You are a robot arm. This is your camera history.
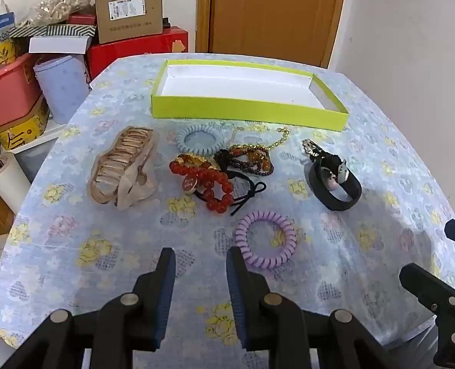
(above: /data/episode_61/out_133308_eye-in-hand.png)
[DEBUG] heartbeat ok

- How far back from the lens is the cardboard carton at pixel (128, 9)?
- approximately 0.616m
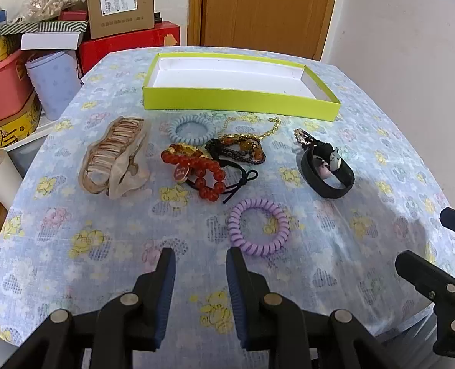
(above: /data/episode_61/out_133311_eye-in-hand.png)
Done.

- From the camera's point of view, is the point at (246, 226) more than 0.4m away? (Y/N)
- N
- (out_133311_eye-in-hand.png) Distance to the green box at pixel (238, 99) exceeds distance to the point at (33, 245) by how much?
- approximately 0.147m
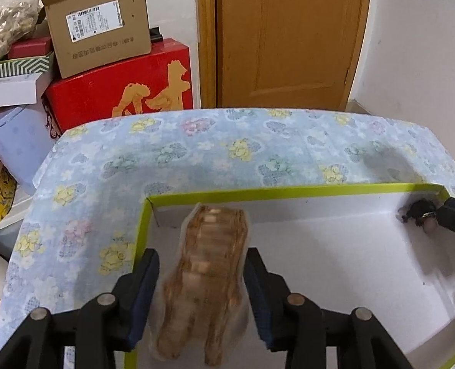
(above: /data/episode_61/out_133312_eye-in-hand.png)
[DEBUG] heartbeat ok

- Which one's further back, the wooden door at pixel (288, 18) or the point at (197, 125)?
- the wooden door at pixel (288, 18)
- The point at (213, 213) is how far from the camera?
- approximately 0.117m
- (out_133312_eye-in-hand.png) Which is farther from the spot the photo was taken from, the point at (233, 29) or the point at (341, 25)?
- the point at (341, 25)
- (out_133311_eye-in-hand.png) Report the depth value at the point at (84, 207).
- approximately 0.180m
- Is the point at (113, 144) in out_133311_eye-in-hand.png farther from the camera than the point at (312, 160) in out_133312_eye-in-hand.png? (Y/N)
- N
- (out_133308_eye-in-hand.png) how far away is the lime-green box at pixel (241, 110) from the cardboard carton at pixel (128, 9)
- approximately 0.719m
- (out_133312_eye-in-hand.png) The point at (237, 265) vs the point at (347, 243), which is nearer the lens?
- the point at (237, 265)
